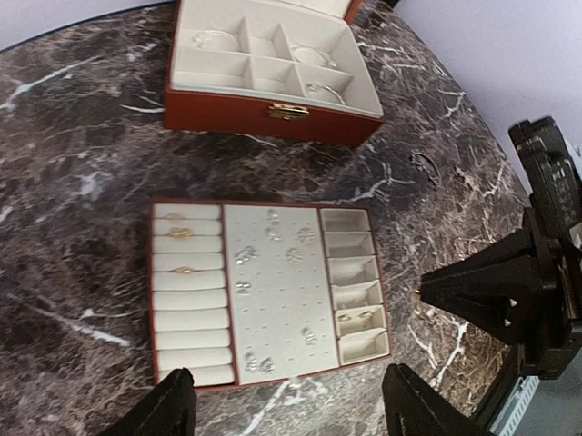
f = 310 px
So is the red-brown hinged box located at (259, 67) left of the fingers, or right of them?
left
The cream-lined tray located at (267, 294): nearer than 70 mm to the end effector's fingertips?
Nope.
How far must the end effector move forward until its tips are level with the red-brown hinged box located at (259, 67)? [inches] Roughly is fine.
12
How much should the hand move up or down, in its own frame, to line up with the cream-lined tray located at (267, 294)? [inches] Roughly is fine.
down by 3
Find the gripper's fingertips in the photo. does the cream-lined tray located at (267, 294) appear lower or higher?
Higher.
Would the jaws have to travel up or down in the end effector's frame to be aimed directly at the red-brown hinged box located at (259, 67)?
up
